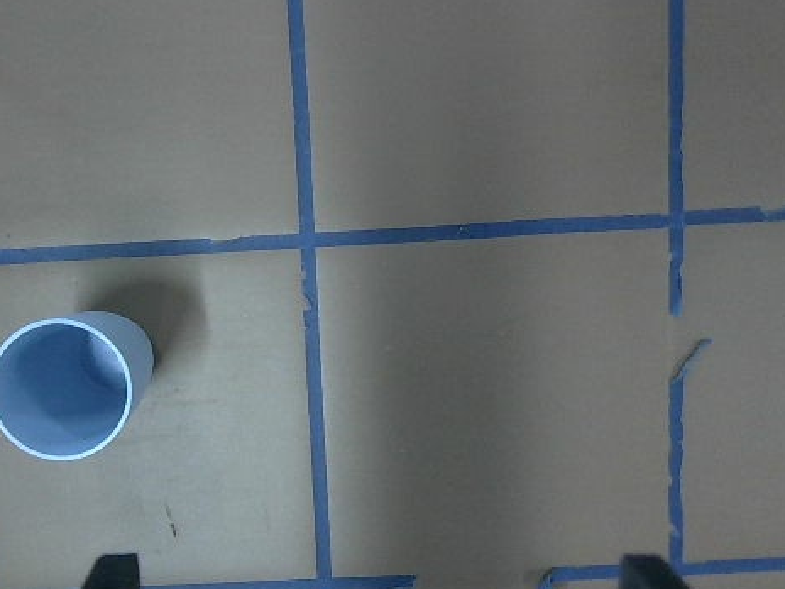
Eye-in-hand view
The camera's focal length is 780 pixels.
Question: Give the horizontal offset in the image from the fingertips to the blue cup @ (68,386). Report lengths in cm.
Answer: left 17.2

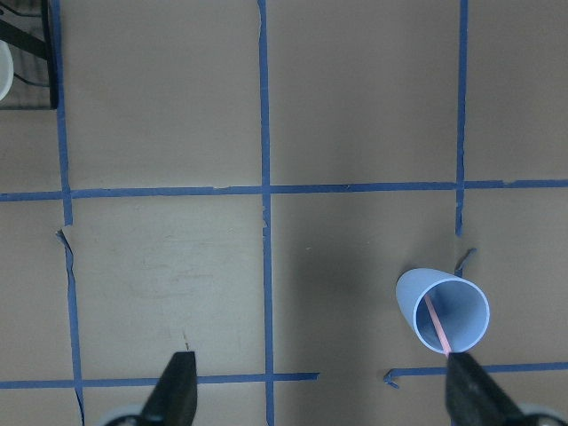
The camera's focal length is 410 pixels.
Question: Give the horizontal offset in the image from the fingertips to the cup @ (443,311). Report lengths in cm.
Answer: right 17.7

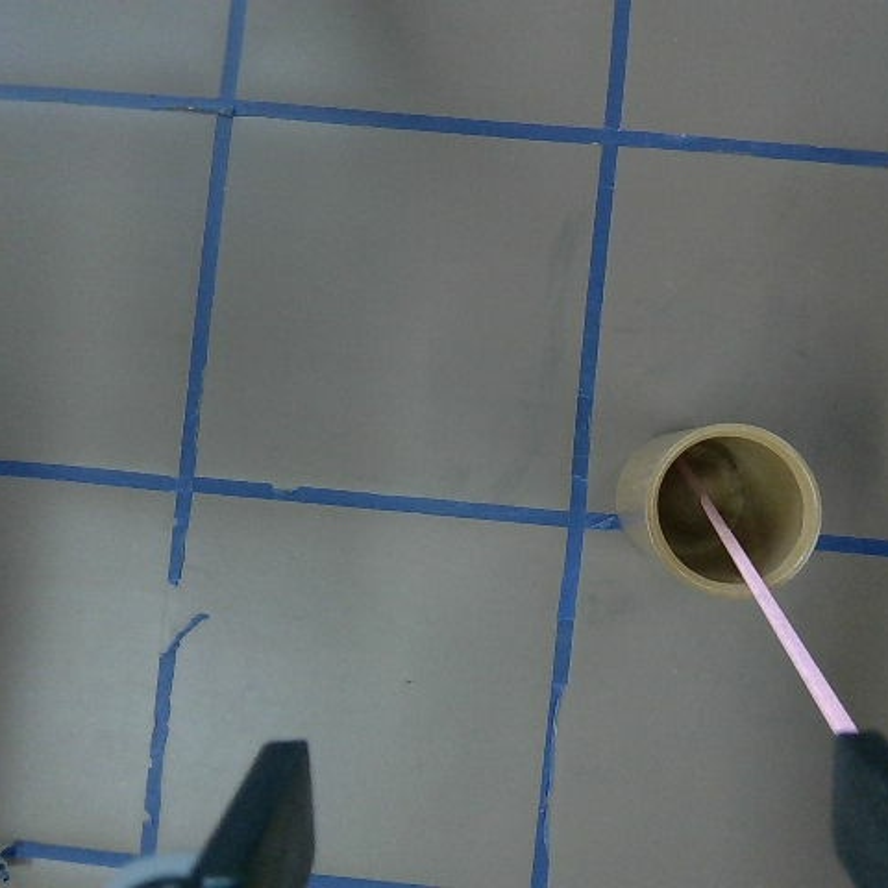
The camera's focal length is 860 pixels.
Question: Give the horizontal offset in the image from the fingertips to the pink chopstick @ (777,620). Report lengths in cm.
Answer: right 10.8

